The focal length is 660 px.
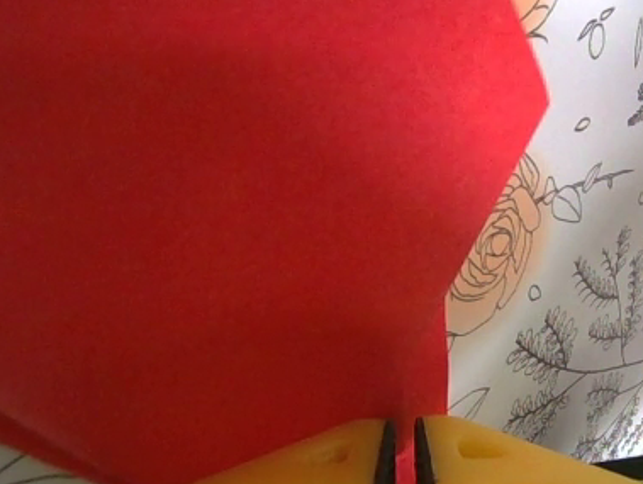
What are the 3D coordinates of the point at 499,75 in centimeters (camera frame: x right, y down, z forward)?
(2.4, -2.2, 8.5)

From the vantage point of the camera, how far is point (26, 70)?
0.050 m

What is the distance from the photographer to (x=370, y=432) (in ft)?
0.277

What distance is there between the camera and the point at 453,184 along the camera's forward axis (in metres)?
0.087

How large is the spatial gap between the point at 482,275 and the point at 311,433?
3.5 centimetres

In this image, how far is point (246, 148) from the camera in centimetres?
6.4

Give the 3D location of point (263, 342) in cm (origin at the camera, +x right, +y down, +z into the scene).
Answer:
(-0.6, 1.1, 7.4)

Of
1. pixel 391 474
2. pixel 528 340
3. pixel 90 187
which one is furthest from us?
pixel 528 340

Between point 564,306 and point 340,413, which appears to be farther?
point 564,306

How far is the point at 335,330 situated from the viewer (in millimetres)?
81

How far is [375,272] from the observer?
83mm

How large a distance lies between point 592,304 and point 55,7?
115 millimetres

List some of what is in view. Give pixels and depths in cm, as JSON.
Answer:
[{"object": "red paper", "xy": [146, 133], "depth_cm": 5.7}]

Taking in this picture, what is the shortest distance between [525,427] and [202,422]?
0.260 feet

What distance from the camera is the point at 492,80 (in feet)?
0.279

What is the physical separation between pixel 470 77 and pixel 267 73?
1.23 inches

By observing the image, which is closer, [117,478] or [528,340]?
[117,478]

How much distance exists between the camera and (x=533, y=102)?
0.093 meters
